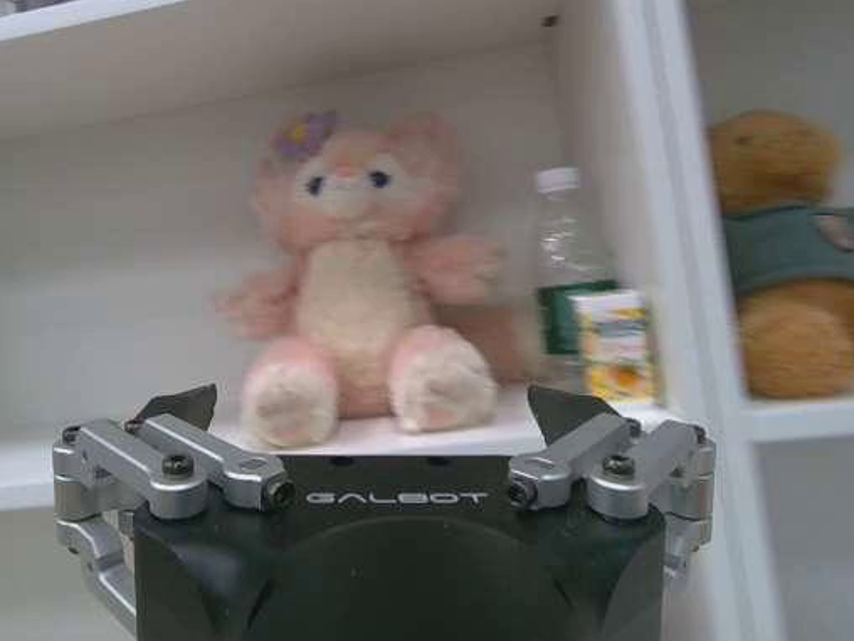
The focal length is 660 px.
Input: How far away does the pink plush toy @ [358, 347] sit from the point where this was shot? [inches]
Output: 20.7 in
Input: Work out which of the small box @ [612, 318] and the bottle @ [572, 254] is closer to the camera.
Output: the small box
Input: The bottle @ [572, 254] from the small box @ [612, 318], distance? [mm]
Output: 83 mm
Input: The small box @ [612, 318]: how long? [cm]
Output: 7.4 cm
